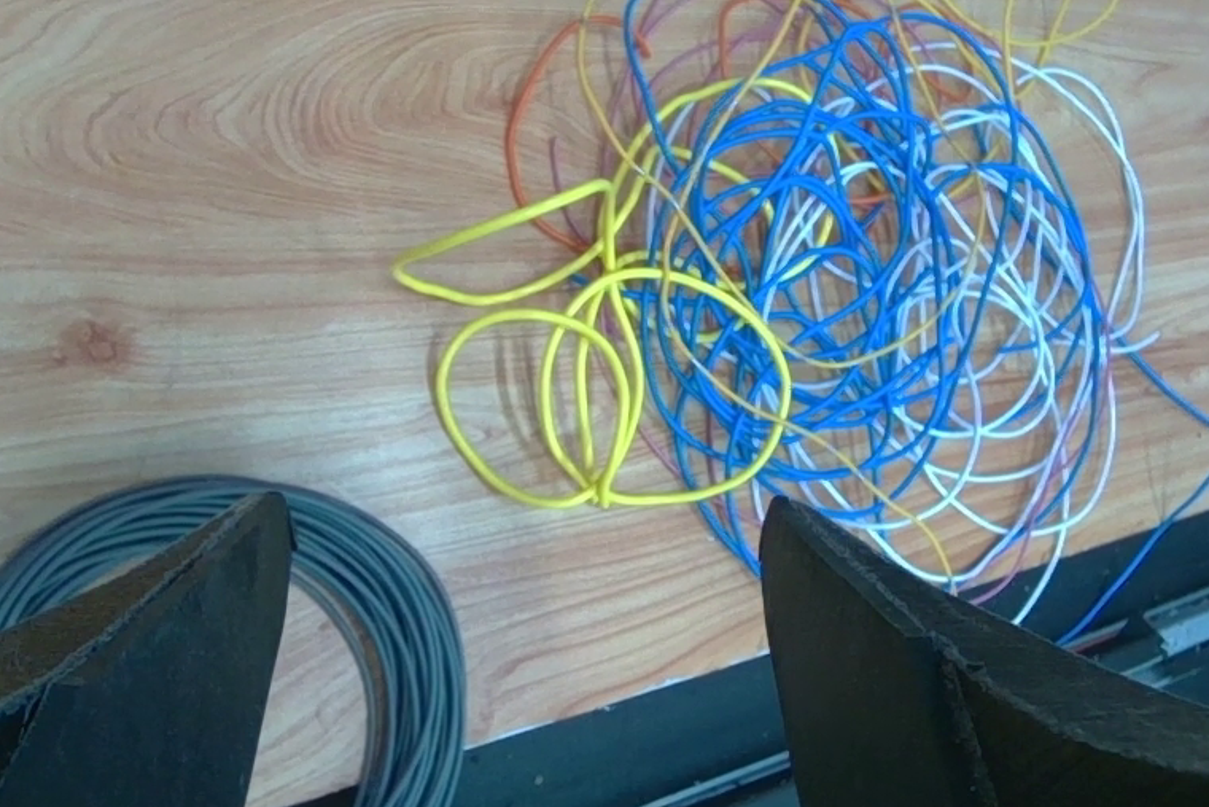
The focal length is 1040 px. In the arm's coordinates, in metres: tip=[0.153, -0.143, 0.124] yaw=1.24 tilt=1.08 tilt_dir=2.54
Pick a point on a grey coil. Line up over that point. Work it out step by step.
Grey coil: at (363, 573)
Spot straight below the gripper: (322, 531)
Offset right in the image ≈ 0.011 m
Offset up in the image ≈ -0.010 m
Image right, in the arm's axes = (cos(yaw), sin(yaw)) = (cos(1.24), sin(1.24)) = (0.325, 0.946)
Image up, in the arm's axes = (-sin(yaw), cos(yaw)) = (-0.946, 0.325)
Move = offset right * image right + offset up * image up = 0.011 * (0.325, 0.946) + (-0.010) * (-0.946, 0.325) = (0.013, 0.007) m
Target = tip + move = (0.153, -0.143) + (0.013, 0.007) = (0.166, -0.136) m
Distance to move = sqrt(0.013^2 + 0.007^2) = 0.015 m
Lined up to begin with (within 0.02 m)? 0.015 < 0.02, so yes
